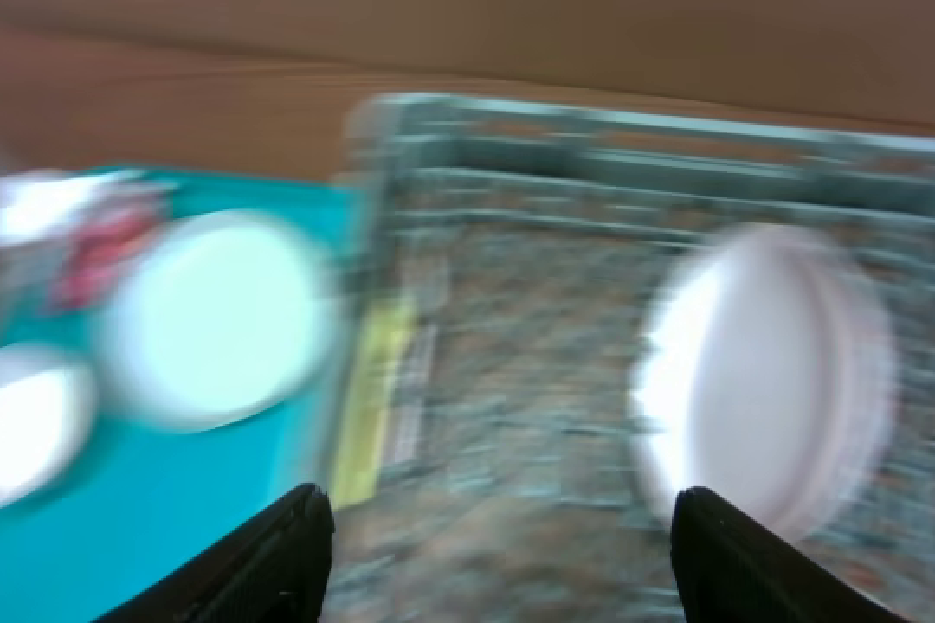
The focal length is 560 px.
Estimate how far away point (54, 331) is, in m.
0.478
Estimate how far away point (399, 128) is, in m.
0.427
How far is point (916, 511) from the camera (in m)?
0.390
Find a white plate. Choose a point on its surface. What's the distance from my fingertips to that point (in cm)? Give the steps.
Where the fingertips would meet: pixel (499, 515), depth ≈ 9.5 cm
White plate: pixel (222, 310), depth ≈ 47.6 cm
Forward = object depth - fingertip depth = 47.6 - 9.5 = 38.1 cm
Right of the fingertips ≈ -23.6 cm
Down from the fingertips ≈ -3.3 cm
Straight-line distance = √(forward² + right² + down²) = √(38.1² + (-23.6)² + (-3.3)²) = 44.9 cm
